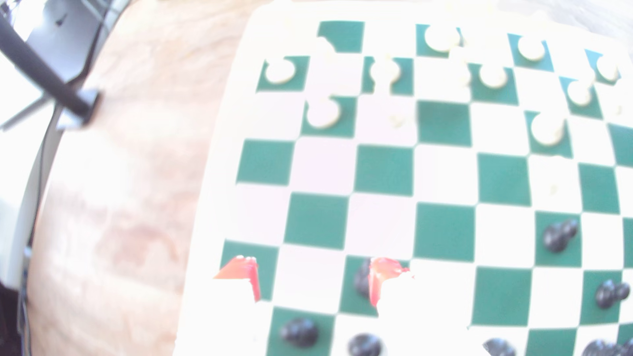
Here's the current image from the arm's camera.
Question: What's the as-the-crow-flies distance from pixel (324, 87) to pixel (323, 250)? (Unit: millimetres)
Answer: roughly 110 mm

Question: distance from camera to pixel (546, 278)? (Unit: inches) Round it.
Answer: The camera is 8 in from pixel (546, 278).

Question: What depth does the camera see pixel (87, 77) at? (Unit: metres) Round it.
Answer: Maybe 0.33 m.

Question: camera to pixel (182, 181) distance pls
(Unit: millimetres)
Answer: Close to 260 mm.

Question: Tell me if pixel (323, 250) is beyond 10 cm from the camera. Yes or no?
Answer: Yes

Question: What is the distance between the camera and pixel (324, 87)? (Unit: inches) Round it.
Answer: About 11 in.

